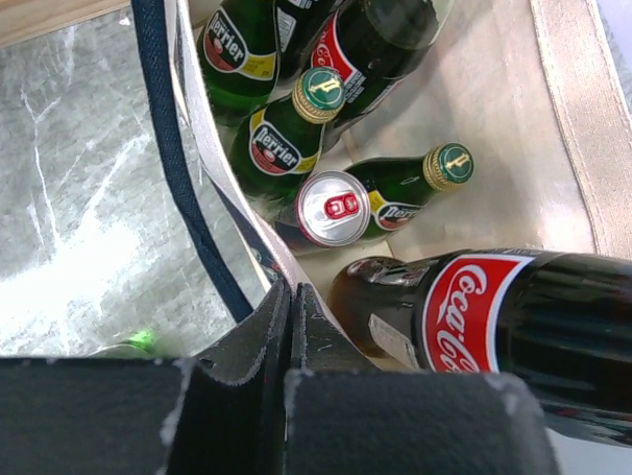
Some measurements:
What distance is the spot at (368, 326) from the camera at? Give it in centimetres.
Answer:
20.3 centimetres
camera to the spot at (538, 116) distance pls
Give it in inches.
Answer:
8.8 inches
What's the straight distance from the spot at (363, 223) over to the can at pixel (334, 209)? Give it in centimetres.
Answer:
2.3 centimetres
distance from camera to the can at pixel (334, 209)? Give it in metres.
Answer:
0.274 metres
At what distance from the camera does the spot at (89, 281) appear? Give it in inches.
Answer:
13.5 inches
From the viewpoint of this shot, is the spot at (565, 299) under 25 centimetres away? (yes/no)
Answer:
yes
